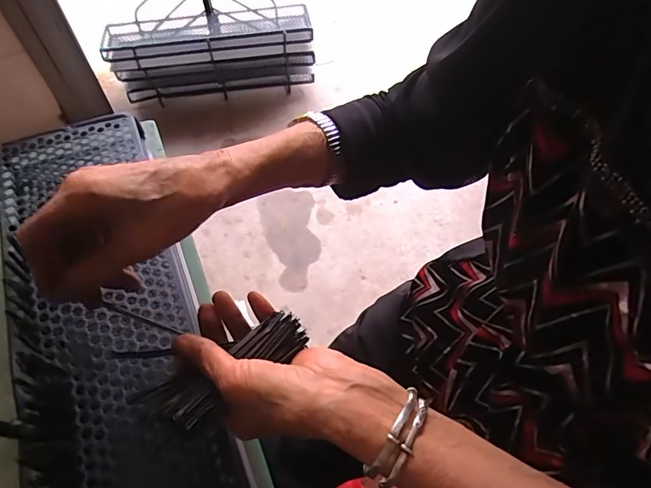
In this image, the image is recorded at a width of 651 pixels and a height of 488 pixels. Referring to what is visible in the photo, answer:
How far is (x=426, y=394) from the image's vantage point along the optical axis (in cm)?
44.0

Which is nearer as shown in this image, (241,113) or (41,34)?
(41,34)

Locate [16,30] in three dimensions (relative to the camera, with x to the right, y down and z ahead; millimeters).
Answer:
(-870, -603, 1236)

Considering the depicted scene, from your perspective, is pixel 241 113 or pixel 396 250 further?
pixel 241 113

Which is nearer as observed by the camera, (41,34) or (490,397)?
(490,397)

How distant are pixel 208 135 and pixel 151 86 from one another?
0.246 meters

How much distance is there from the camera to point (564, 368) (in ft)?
0.889

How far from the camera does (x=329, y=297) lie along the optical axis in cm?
114.6

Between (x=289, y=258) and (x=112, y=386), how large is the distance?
863 mm

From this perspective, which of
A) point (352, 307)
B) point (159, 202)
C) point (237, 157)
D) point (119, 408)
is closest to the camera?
point (159, 202)

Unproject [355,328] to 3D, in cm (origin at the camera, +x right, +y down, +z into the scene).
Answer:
(3.6, 10.2, 52.9)

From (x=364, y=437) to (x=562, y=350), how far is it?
0.133 m

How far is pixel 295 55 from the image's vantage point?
4.657 ft

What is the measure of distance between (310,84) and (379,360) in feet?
4.263

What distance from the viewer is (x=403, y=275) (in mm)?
1199

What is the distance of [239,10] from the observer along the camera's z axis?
1.402 m

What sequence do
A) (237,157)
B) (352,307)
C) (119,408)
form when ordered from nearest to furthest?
(237,157)
(119,408)
(352,307)

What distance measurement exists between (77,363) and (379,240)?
0.968m

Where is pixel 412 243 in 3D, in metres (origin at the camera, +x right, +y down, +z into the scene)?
(0.248, -0.001, 1.249)

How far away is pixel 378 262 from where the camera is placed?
1.222 metres

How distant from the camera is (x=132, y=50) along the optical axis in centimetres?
131.5

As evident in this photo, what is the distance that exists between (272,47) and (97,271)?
1253mm

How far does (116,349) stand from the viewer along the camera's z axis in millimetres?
369
